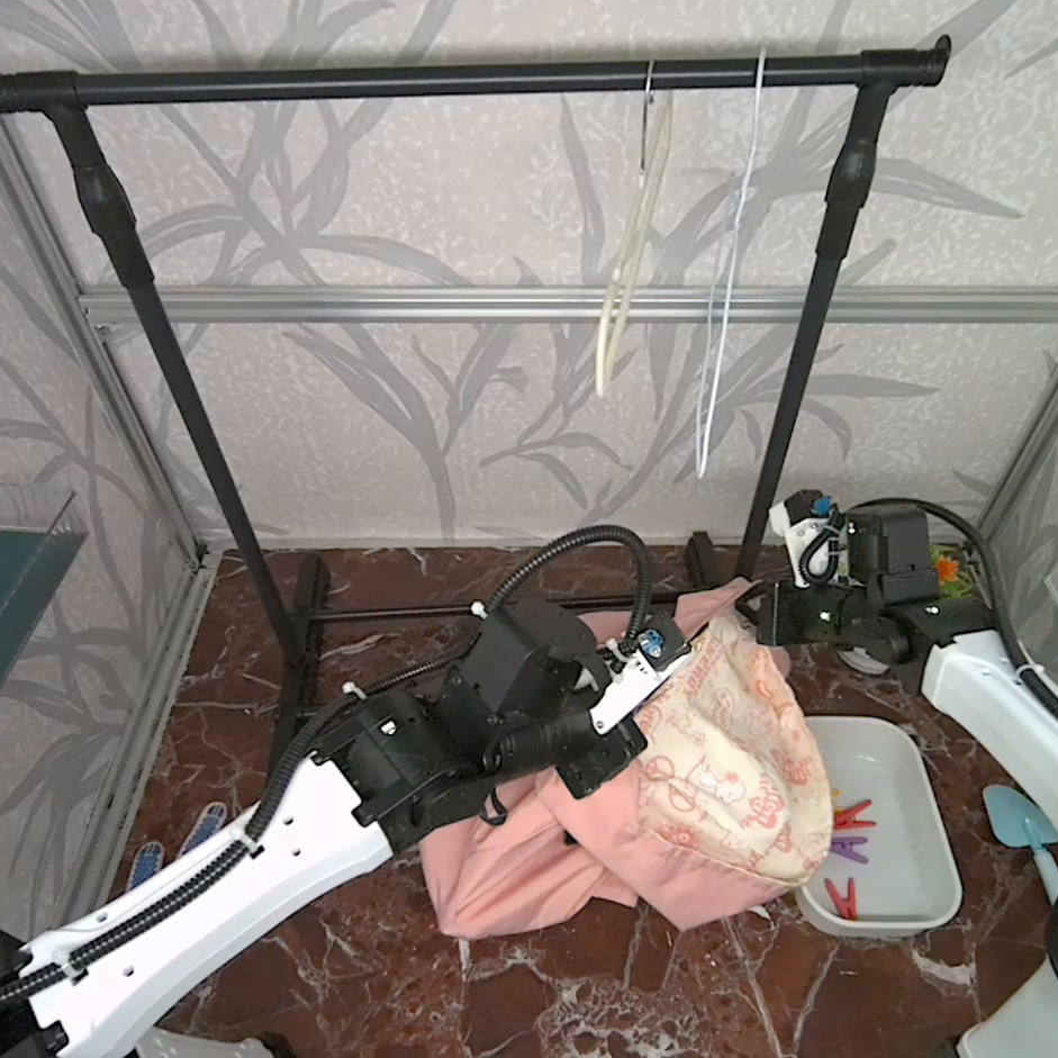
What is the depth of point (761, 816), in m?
0.767
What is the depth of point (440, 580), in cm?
119.8
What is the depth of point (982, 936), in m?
0.872
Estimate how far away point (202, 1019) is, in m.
0.820
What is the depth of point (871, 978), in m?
0.844
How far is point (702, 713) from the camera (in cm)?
78.6
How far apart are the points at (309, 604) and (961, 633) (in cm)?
80.8
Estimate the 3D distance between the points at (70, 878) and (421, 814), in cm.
72.6
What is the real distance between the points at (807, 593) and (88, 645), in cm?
84.7
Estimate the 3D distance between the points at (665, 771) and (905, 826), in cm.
35.3
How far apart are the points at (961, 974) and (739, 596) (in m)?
0.451
